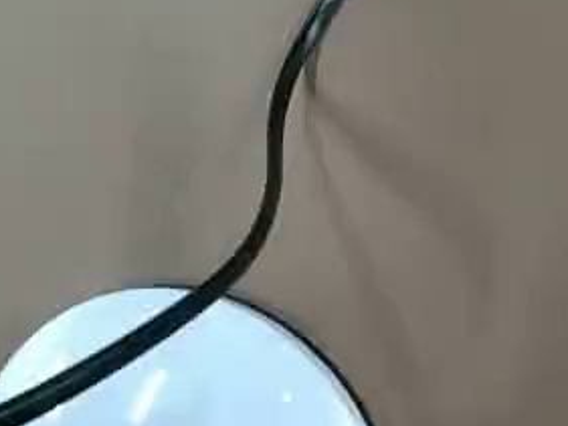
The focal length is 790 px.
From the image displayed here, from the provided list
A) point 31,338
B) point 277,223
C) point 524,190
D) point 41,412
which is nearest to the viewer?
point 41,412

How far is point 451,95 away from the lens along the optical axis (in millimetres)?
206

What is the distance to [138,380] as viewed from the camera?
0.216 meters

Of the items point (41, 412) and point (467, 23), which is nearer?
point (41, 412)

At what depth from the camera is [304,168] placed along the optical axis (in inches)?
8.58

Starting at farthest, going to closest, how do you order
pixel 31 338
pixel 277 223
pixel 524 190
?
1. pixel 31 338
2. pixel 277 223
3. pixel 524 190

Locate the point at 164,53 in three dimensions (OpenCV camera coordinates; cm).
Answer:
(-3.6, -4.7, 23.9)

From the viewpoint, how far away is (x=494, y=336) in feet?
0.634

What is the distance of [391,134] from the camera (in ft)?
0.690

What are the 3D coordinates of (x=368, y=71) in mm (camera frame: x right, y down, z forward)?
(22, -37, 215)

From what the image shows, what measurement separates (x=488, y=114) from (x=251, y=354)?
0.086 m

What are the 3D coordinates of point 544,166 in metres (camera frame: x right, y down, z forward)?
(0.063, -0.011, 0.195)

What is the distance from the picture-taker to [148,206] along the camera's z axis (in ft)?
0.768

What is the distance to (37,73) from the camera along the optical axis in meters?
0.256

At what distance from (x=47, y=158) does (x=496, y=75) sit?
0.452ft

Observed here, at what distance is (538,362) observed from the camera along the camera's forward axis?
18.9cm

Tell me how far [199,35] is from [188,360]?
95 mm

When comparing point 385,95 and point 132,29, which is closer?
point 385,95

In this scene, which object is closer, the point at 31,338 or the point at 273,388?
the point at 273,388

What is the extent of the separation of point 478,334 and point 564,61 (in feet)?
0.228

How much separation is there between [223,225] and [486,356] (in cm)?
8.1

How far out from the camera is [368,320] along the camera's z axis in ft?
0.673
